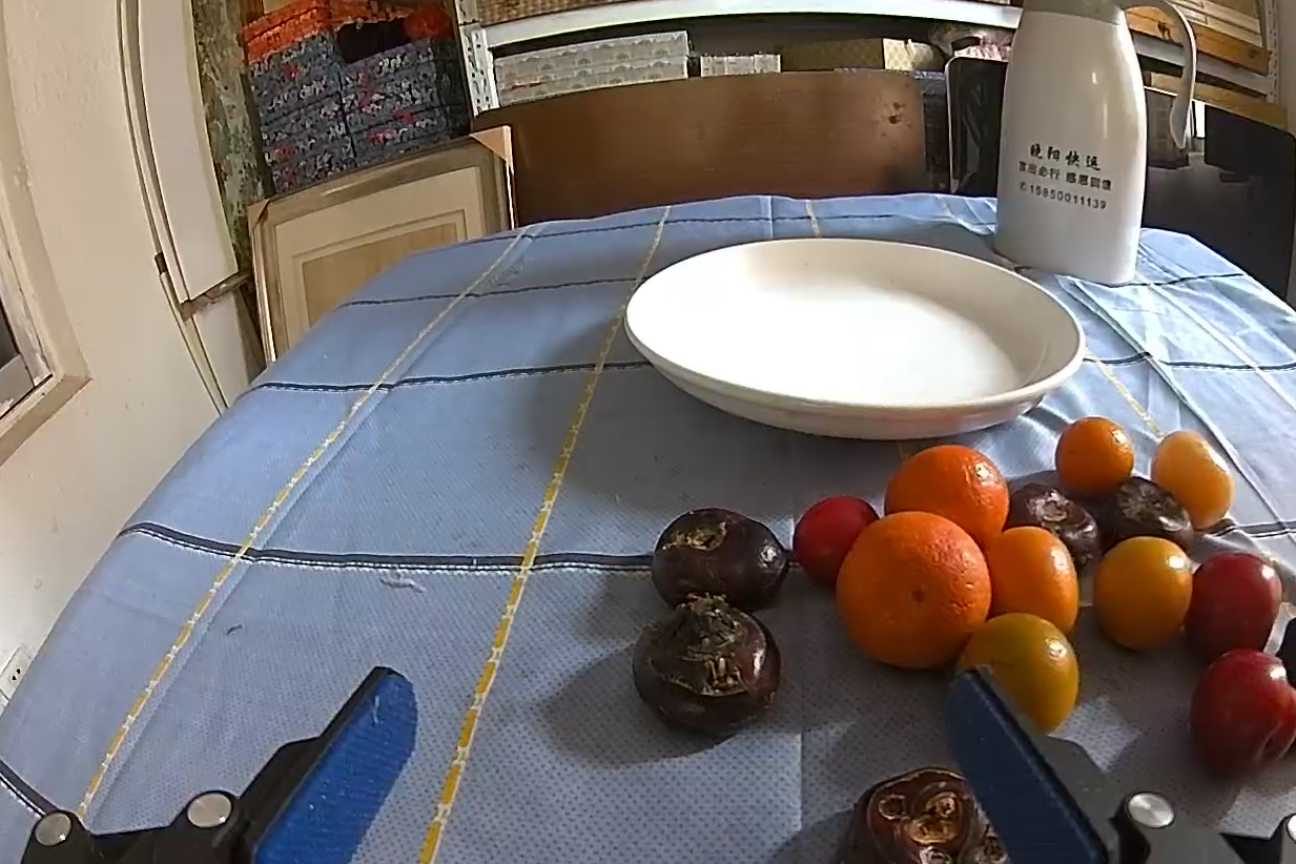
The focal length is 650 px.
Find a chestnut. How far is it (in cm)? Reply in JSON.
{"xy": [708, 667], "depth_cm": 17.3}
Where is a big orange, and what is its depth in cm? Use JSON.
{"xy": [912, 588], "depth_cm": 17.1}
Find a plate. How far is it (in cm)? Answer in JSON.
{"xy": [814, 335], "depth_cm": 36.9}
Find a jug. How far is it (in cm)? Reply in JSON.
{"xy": [1070, 146], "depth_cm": 39.3}
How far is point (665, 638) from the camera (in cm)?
18.1
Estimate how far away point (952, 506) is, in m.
0.197
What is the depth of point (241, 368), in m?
1.250
